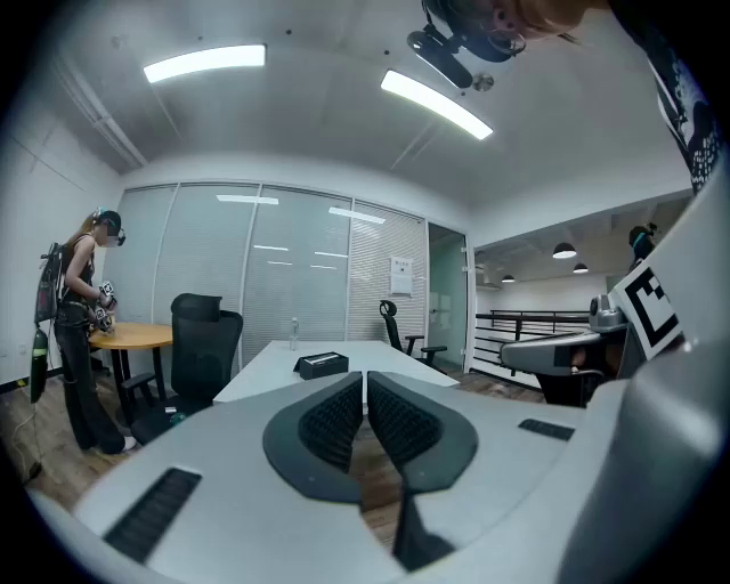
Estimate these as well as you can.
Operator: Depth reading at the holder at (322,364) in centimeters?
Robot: The holder at (322,364) sits about 71 centimeters away.
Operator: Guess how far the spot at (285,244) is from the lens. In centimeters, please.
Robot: Estimated at 170 centimeters.
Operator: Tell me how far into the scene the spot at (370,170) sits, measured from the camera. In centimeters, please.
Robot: I'd estimate 210 centimeters.
